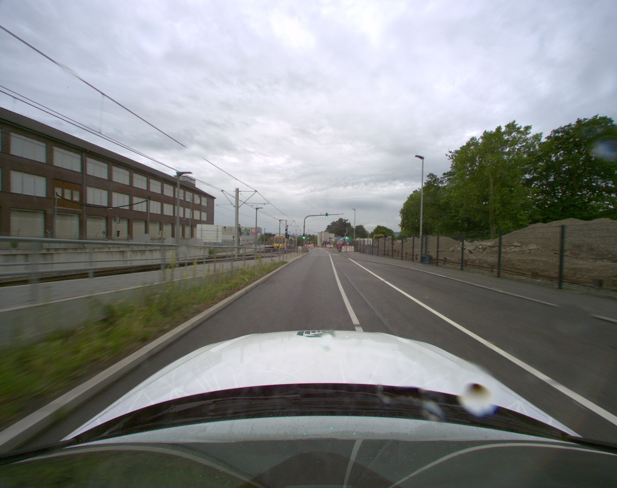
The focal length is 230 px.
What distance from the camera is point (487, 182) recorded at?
43.7m

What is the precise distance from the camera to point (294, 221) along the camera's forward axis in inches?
2232

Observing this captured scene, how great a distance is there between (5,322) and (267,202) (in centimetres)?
2191

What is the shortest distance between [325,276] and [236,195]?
17.4 metres

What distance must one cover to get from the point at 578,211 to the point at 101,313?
55.7m

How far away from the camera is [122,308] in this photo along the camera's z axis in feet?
13.9

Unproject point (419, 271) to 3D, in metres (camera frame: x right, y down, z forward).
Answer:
(5.67, 1.51, 12.27)

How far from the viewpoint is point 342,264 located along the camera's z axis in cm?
1620

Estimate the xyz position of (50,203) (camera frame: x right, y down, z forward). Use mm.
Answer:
(-34802, -5094, 30625)

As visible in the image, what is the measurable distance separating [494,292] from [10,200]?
45.8 m

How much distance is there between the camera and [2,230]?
26352mm

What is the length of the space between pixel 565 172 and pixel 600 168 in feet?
38.5

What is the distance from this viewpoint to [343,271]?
12610mm

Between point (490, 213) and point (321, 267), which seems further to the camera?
point (490, 213)

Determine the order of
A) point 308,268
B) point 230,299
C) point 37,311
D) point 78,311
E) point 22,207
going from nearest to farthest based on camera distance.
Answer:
point 37,311
point 78,311
point 230,299
point 308,268
point 22,207

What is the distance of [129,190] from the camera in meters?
42.6

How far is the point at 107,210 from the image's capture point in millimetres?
38520

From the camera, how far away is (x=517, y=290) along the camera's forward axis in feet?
23.4

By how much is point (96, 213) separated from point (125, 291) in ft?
148

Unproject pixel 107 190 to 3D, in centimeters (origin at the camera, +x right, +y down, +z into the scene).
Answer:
(-3421, -858, 3845)

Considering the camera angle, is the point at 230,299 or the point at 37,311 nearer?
the point at 37,311

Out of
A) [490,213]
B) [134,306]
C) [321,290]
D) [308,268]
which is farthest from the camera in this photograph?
[490,213]

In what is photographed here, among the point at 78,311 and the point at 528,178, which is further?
the point at 528,178
